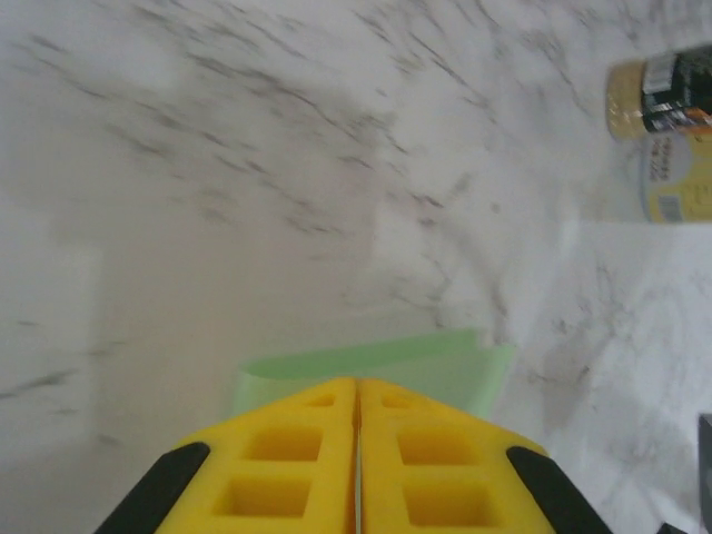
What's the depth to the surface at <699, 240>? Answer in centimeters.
~38.2 cm.
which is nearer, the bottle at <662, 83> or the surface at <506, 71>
The surface at <506, 71>.
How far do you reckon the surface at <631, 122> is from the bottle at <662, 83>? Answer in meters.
~0.021 m.
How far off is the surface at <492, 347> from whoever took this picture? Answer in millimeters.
~169 mm.
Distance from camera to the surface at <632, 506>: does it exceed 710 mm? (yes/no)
No.
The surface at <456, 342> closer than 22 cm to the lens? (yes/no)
Yes.
